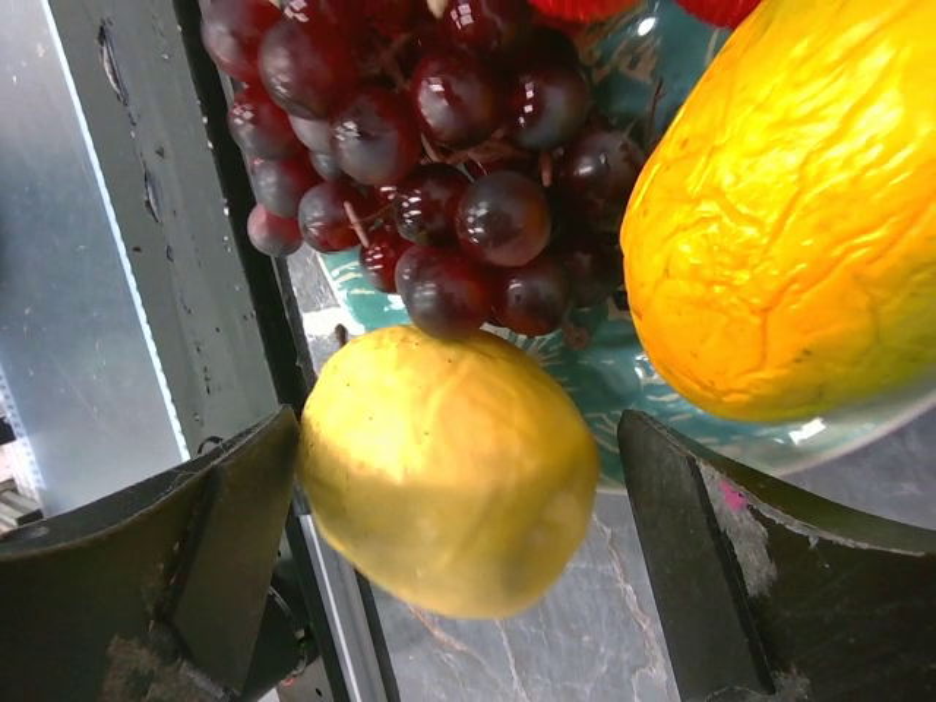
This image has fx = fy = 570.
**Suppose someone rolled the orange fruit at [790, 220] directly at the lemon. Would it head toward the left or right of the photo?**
Left

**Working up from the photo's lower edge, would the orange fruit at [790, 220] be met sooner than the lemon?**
No

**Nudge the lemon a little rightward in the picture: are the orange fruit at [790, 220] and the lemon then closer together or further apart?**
Closer together

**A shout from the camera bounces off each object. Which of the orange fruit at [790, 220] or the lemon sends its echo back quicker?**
The orange fruit

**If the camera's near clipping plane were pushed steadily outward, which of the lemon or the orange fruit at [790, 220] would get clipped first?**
The orange fruit

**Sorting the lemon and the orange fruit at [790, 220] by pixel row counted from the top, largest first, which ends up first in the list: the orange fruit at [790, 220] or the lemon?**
The lemon

